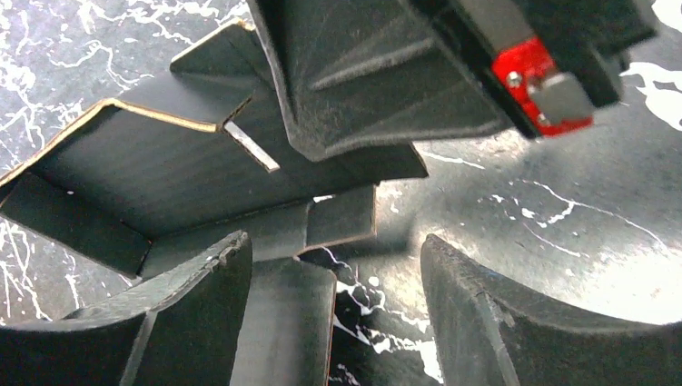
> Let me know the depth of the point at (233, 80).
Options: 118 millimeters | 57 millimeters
118 millimeters
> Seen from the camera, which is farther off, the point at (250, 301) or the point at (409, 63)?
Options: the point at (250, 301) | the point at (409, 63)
the point at (250, 301)
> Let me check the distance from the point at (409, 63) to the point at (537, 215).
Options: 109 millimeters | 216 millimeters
109 millimeters
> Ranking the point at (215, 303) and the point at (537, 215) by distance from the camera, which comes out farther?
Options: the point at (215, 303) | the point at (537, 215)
the point at (537, 215)
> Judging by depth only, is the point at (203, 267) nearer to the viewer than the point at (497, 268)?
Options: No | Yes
Yes
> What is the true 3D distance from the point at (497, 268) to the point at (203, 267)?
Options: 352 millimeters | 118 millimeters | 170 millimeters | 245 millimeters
118 millimeters
